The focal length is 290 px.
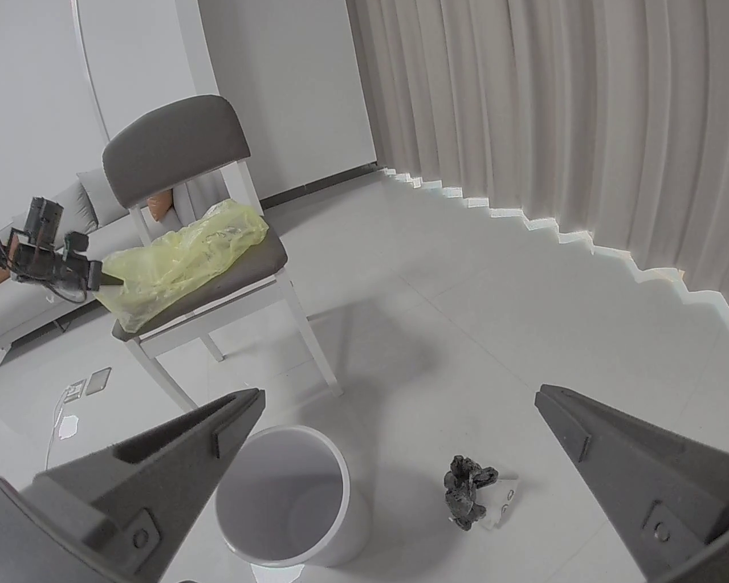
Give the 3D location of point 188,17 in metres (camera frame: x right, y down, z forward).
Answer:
(-0.929, -1.296, 0.972)

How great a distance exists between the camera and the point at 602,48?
1.857ft

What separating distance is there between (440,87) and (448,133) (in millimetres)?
269

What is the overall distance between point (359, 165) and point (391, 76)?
85.8 cm

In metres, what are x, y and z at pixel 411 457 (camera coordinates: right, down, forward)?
(0.097, 0.373, 0.620)

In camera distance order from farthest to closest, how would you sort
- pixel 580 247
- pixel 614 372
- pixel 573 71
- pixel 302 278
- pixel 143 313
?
1. pixel 302 278
2. pixel 580 247
3. pixel 573 71
4. pixel 614 372
5. pixel 143 313

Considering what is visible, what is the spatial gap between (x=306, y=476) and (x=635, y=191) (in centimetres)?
126.6

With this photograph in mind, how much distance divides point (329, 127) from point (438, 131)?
1.04 metres

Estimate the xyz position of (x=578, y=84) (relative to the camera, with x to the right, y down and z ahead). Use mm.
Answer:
(737, -699, 704)

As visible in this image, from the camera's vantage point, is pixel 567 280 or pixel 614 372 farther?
pixel 567 280

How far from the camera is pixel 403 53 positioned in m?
1.41

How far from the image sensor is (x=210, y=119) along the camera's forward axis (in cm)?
65.0

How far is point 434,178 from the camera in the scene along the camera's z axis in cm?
183.2

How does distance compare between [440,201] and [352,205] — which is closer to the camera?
[440,201]

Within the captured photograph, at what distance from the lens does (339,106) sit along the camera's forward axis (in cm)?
210.0

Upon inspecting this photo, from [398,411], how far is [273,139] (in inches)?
84.44

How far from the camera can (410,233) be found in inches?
56.78

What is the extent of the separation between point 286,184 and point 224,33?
126.3 cm

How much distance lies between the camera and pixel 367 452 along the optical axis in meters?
0.66

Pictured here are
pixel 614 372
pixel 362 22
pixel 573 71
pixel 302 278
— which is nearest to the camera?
pixel 614 372

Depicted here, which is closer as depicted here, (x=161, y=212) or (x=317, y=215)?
(x=161, y=212)

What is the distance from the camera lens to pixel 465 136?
1.35 metres

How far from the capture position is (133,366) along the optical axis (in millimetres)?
1083
